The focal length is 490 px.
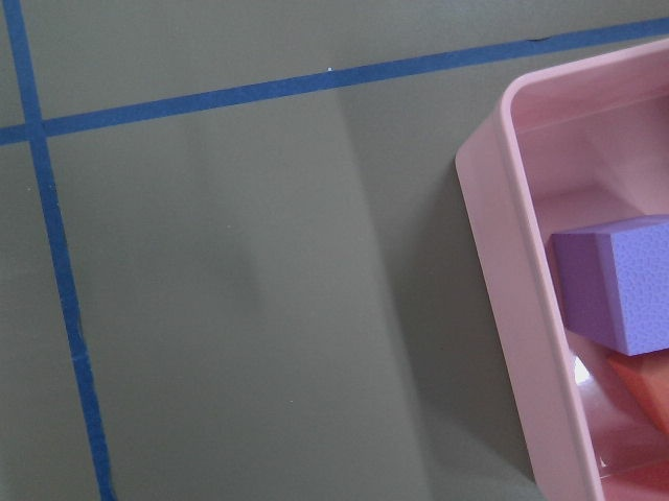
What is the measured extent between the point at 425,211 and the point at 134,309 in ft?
0.610

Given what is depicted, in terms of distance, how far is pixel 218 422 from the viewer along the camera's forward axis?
0.297m

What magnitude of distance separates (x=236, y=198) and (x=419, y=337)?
0.459ft

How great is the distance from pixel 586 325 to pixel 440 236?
0.096 metres

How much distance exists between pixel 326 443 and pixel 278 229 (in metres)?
0.135

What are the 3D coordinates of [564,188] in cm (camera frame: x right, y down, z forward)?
(14.0, -3.9, 29.4)

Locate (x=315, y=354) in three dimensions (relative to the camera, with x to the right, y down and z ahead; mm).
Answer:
(-12, 62, 297)

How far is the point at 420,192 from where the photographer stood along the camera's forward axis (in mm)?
294

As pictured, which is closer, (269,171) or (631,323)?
(631,323)

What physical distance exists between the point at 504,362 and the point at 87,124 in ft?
0.951

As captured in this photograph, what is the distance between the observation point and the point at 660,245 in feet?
0.774

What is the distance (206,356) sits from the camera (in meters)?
0.295

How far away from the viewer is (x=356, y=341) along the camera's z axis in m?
0.297

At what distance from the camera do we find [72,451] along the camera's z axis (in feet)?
0.967

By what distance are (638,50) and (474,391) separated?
20.2 cm

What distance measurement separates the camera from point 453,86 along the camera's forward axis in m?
0.292

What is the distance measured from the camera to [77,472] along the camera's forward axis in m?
0.295

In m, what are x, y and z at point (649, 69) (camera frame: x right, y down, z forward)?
(0.144, -0.084, 0.221)

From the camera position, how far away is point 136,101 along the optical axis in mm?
287

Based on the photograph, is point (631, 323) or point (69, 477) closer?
point (631, 323)
